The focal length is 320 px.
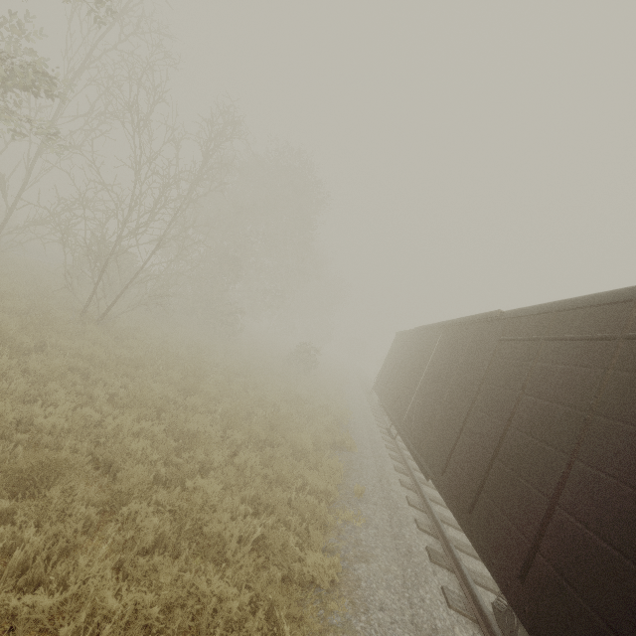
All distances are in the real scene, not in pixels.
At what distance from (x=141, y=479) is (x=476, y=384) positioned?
598 cm

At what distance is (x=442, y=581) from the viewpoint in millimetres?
5219

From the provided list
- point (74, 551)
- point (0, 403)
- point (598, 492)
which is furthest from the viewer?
point (0, 403)

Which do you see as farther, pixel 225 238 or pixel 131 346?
pixel 225 238

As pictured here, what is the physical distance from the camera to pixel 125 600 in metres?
2.91

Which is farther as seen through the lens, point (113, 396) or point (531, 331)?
point (113, 396)

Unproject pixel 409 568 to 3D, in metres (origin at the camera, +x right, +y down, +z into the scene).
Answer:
(1.54, 4.19, 5.32)

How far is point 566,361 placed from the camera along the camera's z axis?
13.4ft

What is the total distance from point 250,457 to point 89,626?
3.91m

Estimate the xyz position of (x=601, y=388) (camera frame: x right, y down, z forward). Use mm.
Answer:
(2997, 740, 3359)

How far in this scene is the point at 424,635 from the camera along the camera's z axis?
4105 millimetres

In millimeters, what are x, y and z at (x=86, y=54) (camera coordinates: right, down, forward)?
(-10189, -11635, 14023)

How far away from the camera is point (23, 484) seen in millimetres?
4012

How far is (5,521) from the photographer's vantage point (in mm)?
3727

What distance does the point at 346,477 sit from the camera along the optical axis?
26.8ft

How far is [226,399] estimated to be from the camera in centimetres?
1052

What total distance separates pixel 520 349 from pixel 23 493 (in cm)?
743

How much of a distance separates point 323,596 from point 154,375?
7875 mm

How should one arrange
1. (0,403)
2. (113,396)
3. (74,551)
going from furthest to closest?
(113,396)
(0,403)
(74,551)

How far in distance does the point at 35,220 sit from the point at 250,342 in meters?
15.1

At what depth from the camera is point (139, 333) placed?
12492mm

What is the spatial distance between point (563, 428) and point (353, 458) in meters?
6.90

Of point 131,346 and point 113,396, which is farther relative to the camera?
point 131,346
